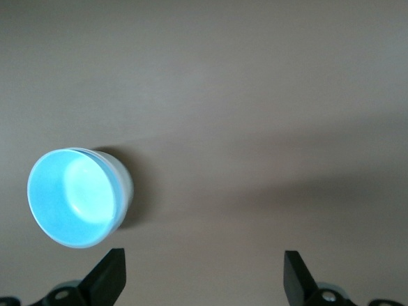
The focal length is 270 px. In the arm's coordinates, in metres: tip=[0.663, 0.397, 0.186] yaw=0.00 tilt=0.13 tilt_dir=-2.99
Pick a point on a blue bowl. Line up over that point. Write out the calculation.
Blue bowl: at (75, 196)
Spot straight below the gripper: (233, 182)
Offset right in the picture ~ -0.206 m
Offset up in the picture ~ -0.015 m
Picture right, in the arm's axes = (cos(yaw), sin(yaw)) = (cos(0.00), sin(0.00)) = (1.000, 0.000)
Picture up, in the arm's axes = (-sin(yaw), cos(yaw)) = (0.000, 1.000)
Move = offset right * picture right + offset up * picture up = -0.206 * (1.000, 0.000) + (-0.015) * (0.000, 1.000) = (-0.206, -0.015) m
New position = tip + move = (0.663, 0.397) + (-0.206, -0.015) = (0.457, 0.382) m
Length of the move = sqrt((-0.206)**2 + (-0.015)**2) = 0.207 m
Lined up before the move (within 0.02 m)? 0.207 >= 0.02, so no
